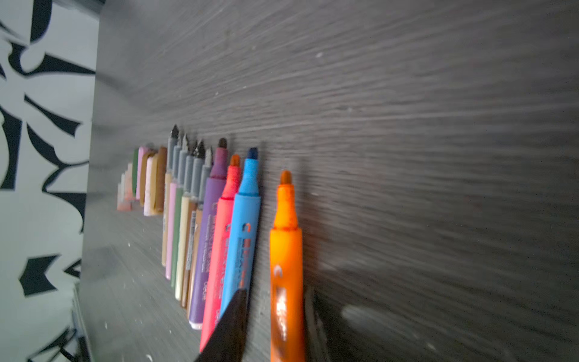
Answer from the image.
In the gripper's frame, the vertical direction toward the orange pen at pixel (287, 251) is up.
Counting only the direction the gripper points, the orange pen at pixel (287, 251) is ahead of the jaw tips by 0.5cm.
